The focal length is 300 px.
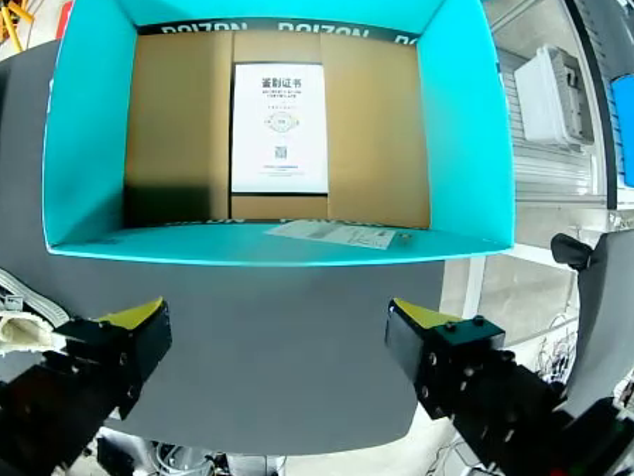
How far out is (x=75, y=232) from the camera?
0.692ft

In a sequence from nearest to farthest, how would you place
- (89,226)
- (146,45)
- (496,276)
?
(89,226), (146,45), (496,276)

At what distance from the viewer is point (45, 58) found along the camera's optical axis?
259mm

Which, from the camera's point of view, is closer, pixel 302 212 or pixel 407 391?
pixel 302 212

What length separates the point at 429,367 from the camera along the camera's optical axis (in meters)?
0.082

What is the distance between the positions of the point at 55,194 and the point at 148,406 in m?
0.358

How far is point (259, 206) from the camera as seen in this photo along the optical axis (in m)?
0.340

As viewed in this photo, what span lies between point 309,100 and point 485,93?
0.204m

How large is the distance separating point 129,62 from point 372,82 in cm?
31.8

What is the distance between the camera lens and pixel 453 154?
0.994 ft

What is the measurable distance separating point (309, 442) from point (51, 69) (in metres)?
0.733

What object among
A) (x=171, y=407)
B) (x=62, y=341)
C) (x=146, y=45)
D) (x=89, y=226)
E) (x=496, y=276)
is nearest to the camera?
(x=62, y=341)

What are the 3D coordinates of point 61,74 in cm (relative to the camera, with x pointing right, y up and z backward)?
(-22.0, 13.7, -15.5)

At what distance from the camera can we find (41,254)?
30.7cm

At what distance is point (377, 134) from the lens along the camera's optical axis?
345 mm

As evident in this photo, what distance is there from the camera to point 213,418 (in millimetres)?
375

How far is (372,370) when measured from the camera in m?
0.393

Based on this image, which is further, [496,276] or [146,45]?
[496,276]

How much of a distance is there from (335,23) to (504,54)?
4.249 ft

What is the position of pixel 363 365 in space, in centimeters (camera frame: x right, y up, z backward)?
(6.9, -18.0, -39.0)

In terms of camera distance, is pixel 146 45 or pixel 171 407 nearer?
pixel 146 45

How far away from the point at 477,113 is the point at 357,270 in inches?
9.03

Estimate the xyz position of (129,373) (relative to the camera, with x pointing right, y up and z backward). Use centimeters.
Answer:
(-5.6, -4.4, -7.2)
